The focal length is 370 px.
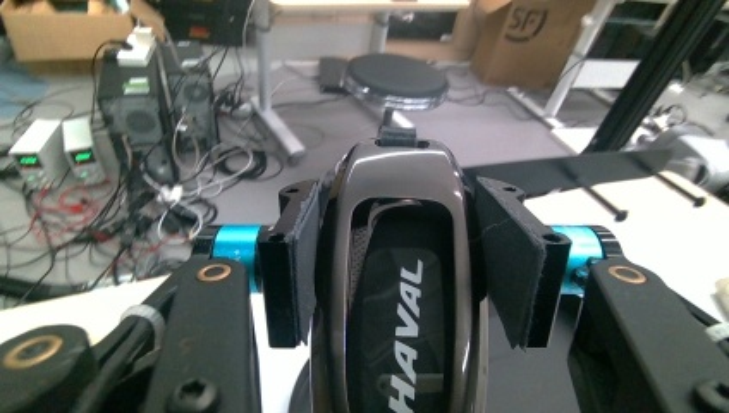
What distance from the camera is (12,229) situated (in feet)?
3.638

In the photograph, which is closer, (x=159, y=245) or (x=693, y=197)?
(x=693, y=197)

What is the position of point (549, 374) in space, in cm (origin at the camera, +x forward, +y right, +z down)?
(32.8, 16.3, 14.8)

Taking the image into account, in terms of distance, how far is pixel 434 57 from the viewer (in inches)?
111.85

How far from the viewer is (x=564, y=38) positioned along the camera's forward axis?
8.205 feet

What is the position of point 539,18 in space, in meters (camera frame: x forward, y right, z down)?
(2.386, 1.122, -1.214)

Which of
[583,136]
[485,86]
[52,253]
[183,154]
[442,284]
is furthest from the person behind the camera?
[485,86]

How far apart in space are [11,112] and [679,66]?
8.132 feet

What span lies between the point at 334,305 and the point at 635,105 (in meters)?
1.513

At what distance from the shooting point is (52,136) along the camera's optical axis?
122.3cm

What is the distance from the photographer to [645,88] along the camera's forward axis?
1202 millimetres

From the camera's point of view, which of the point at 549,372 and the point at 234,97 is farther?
the point at 234,97

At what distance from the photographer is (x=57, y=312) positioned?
1.054 feet

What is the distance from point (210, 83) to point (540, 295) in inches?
60.37

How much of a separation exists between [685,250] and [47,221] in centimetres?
155.8

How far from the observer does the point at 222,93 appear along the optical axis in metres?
1.801

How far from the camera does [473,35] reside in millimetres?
2774

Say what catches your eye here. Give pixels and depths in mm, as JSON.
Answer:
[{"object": "glossy black car key fob", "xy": [401, 284], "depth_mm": 91}]
